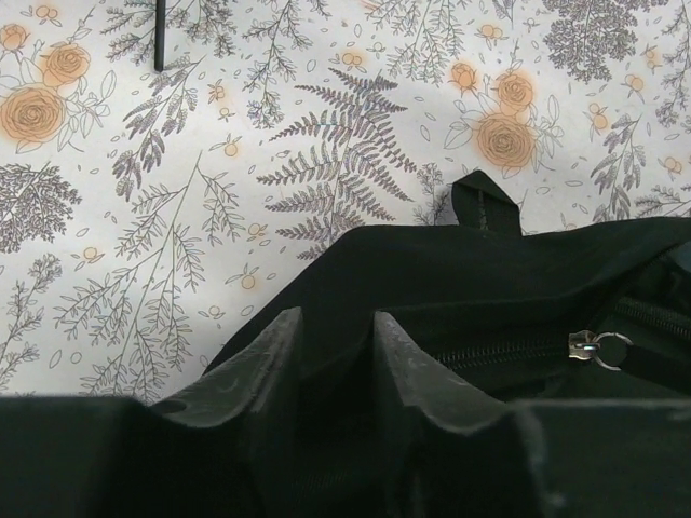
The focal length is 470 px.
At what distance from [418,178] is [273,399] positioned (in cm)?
25.1

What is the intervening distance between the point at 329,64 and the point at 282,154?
7.6 cm

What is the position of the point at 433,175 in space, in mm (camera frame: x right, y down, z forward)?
(60, -57, 315)

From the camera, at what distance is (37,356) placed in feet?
0.866

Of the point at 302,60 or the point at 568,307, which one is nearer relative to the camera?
the point at 568,307

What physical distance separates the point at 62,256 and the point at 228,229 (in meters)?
0.100

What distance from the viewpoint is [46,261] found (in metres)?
0.276

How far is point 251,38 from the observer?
0.322 m

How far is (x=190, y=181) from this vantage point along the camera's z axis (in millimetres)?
296

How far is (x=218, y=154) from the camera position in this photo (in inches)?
11.87

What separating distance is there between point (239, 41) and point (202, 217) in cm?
12.9

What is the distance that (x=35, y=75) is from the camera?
0.982 ft

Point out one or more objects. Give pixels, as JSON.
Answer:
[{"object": "silver zipper slider", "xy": [587, 348]}]

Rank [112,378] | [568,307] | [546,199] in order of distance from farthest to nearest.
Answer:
[546,199] > [112,378] > [568,307]

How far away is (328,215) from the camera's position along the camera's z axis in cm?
30.1

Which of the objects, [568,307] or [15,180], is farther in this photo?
[15,180]

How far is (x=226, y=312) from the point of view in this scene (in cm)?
28.1

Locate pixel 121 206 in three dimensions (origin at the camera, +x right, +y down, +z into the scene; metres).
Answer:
(-0.139, -0.033, 0.288)
